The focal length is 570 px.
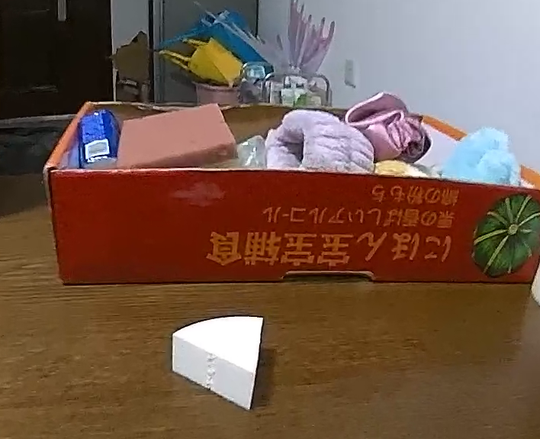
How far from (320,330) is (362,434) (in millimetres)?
80

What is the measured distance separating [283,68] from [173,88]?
0.626m

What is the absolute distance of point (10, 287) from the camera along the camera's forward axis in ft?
1.003

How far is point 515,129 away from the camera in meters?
1.107

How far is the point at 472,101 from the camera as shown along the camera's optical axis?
124.9 centimetres

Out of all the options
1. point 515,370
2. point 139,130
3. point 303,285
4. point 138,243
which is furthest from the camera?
point 139,130

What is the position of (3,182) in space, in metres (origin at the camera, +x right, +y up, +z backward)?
(-0.241, 0.040, -0.485)

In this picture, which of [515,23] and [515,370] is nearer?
[515,370]

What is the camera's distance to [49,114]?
14.652ft

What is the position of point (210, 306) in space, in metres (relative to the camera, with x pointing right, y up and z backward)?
(-0.032, -0.047, -0.305)

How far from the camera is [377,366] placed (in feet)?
0.877

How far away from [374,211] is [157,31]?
107.47 inches

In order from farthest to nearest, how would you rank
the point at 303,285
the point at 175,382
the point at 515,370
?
the point at 303,285 > the point at 515,370 > the point at 175,382

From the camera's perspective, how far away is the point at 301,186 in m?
0.315

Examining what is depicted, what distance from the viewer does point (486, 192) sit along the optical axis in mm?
339

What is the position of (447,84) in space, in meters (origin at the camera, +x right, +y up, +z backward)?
(0.445, 0.339, -1.344)

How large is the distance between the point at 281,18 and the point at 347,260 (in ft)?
7.927

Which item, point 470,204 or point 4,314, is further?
point 470,204

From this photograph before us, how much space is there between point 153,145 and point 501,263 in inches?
9.37

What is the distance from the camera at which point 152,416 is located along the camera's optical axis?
21.7 centimetres

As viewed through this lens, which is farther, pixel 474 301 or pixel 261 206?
pixel 474 301

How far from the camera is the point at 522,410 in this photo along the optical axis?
24.5 cm

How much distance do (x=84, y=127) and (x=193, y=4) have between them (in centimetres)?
263.5
